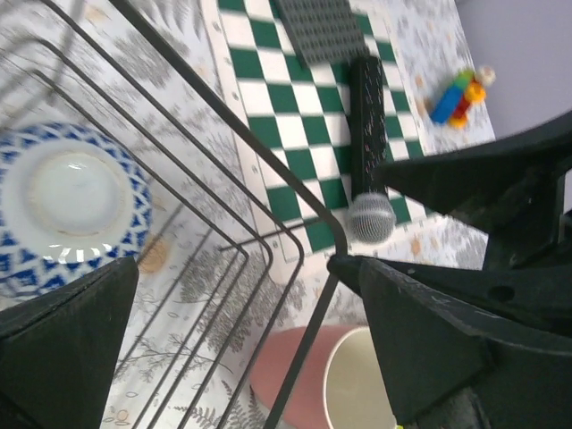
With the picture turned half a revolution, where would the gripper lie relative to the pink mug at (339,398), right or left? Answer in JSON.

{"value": "right"}

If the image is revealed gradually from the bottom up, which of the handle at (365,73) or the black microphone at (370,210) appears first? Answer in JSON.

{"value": "the black microphone"}

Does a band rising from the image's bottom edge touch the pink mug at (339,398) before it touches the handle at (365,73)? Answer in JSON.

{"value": "yes"}

